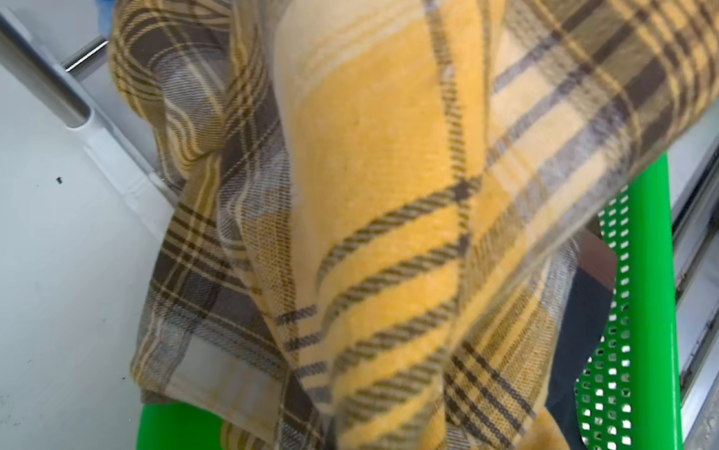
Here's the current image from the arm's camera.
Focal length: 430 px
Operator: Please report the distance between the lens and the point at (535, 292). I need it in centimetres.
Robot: 19.6
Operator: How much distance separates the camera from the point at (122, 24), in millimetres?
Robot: 231
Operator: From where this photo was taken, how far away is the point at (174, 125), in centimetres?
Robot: 23.9
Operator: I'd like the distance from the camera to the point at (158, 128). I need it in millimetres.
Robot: 268
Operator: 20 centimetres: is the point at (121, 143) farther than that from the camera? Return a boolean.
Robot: true
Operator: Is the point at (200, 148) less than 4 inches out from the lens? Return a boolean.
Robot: false
